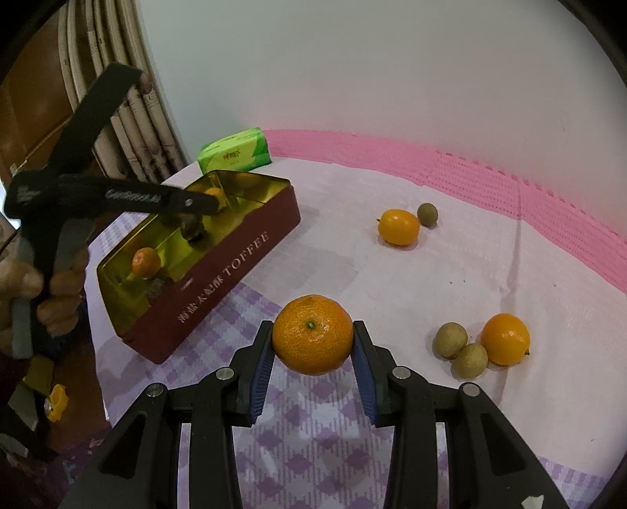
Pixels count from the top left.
Prompt: Find the green tissue pack in the camera frame (x right, y down, z forward) and report its coordinates in metres.
Response: (-0.135, -0.199, 0.389)

Prompt: Where would the mandarin be in the camera's coordinate system (x right, y down, z forward)? Give x, y, z in metres.
Response: (0.001, 0.029, 0.099)

